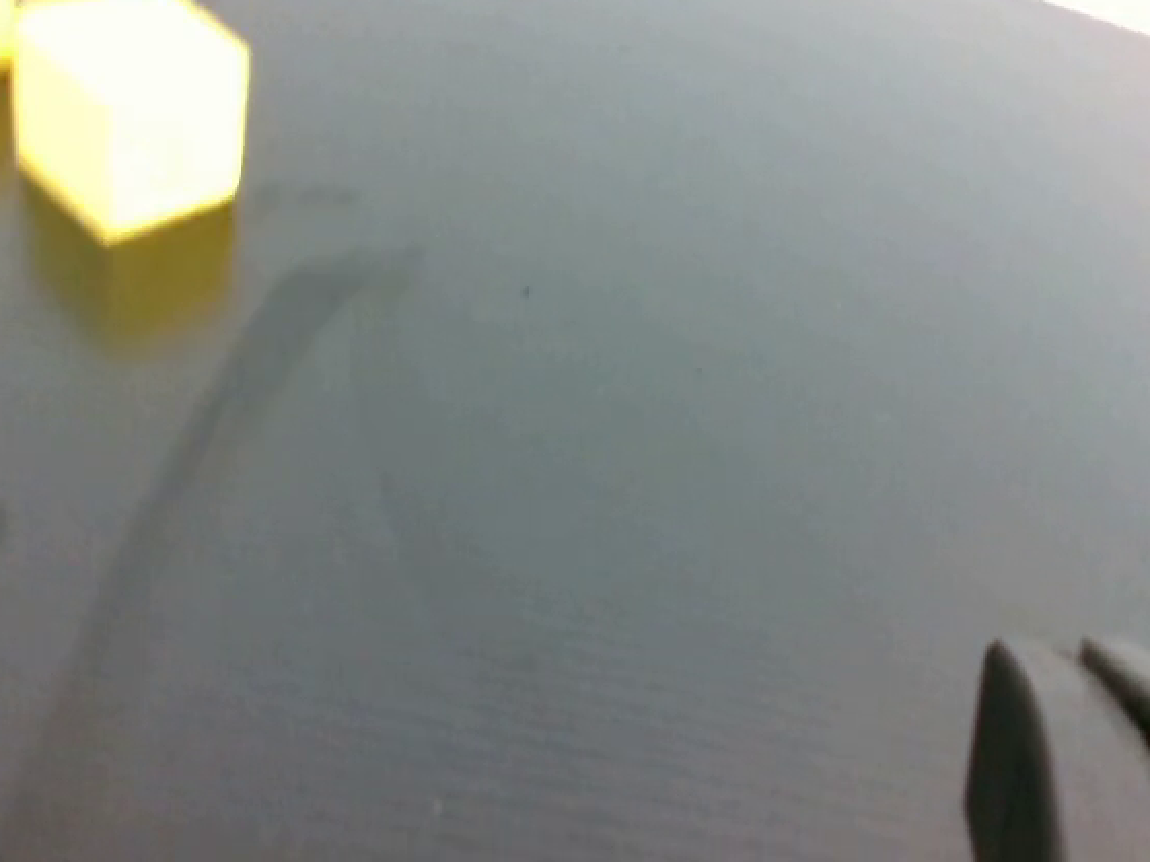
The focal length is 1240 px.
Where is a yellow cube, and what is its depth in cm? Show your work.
Position in the image: (132, 105)
Edges: (13, 112), (245, 112)
Size in the image = 245 - 13 = 232 px
Actual size ≈ 5.1 cm
Depth = focal length · actual size / size in the image = 1240 · 5.1 / 232 = 27.3 cm
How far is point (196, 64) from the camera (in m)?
0.279
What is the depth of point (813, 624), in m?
0.256
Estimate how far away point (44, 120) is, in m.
0.281
